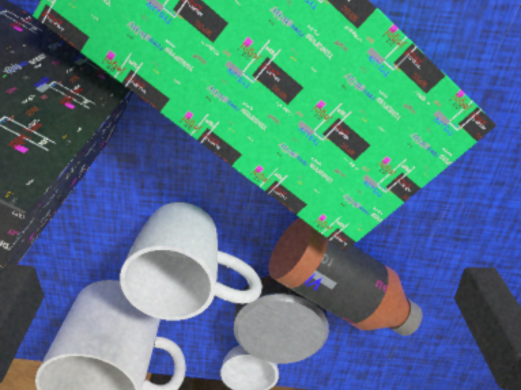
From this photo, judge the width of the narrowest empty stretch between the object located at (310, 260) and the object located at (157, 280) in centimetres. 1.1 centimetres
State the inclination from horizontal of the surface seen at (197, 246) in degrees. 89°
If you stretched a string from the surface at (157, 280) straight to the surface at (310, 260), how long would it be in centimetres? 13.2 centimetres
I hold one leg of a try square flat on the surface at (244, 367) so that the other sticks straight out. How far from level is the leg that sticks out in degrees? 89°
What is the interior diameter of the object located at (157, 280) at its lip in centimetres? 6.5 centimetres
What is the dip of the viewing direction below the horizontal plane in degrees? 60°
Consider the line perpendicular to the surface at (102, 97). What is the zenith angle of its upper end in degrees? 90°
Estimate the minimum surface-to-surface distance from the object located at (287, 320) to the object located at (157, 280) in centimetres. 1.5 centimetres
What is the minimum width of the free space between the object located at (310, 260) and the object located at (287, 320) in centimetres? 0.5 centimetres
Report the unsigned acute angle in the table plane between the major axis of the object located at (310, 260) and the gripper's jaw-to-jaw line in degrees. 35°
